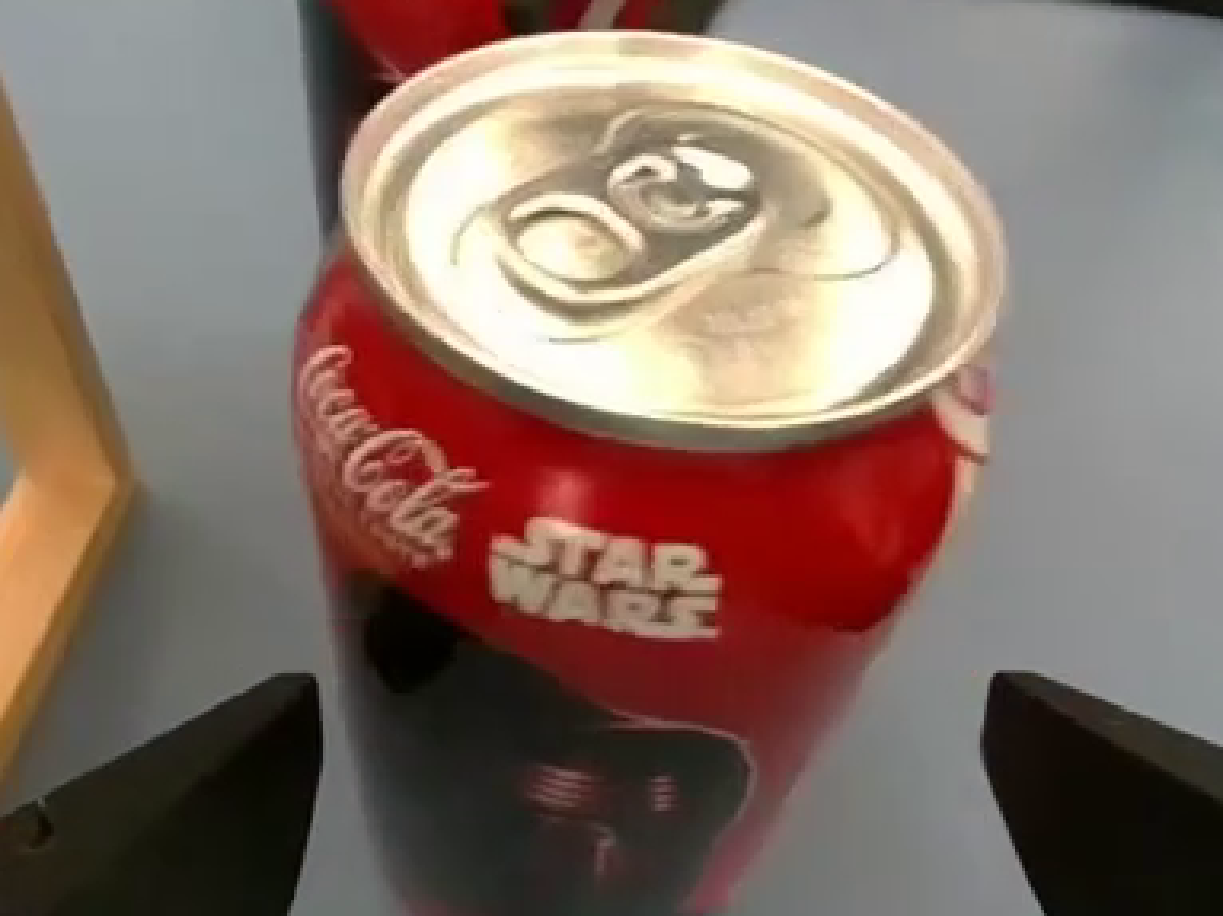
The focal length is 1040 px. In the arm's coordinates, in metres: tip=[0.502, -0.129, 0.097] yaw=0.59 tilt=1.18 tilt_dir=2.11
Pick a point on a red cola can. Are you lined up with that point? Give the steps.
Red cola can: at (653, 311)
Going straight down, the gripper lands at: (654, 721)
Error right in the picture ~ -0.007 m
Error up in the picture ~ 0.009 m
Picture right, in the arm's axes = (cos(yaw), sin(yaw)) = (cos(0.59), sin(0.59)) = (0.831, 0.556)
Picture up, in the arm's axes = (-sin(yaw), cos(yaw)) = (-0.556, 0.831)
Move = error right * picture right + error up * picture up = -0.007 * (0.831, 0.556) + 0.009 * (-0.556, 0.831) = (-0.011, 0.004) m
Target = tip + move = (0.502, -0.129) + (-0.011, 0.004) = (0.491, -0.125) m
Length of the move = sqrt((-0.011)**2 + 0.004**2) = 0.012 m
Lined up (within 0.02 m)? 0.012 < 0.02, so yes
